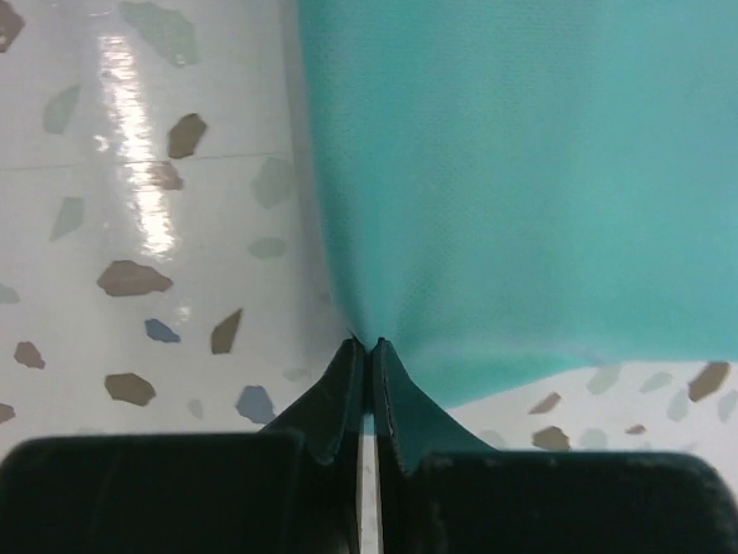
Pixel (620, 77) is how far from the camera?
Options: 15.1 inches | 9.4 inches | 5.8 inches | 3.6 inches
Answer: 5.8 inches
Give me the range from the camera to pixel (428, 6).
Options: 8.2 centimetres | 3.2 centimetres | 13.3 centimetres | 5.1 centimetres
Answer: 13.3 centimetres
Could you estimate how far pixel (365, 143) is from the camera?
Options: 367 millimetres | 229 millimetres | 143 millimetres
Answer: 143 millimetres
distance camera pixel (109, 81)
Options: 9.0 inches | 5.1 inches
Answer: 5.1 inches
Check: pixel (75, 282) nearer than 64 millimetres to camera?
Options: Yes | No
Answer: No
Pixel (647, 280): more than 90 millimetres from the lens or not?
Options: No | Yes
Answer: Yes
